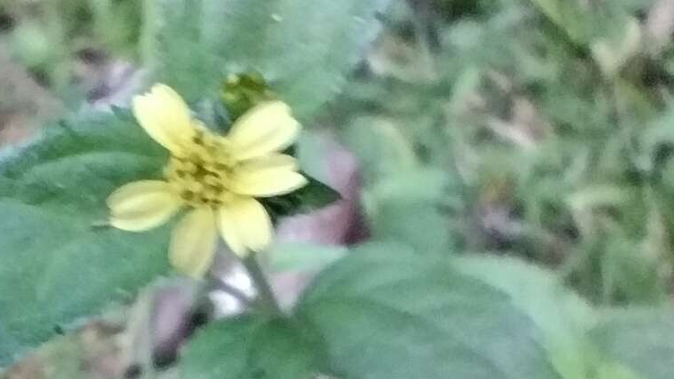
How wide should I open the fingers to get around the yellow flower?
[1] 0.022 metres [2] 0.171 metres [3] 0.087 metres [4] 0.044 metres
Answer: 1
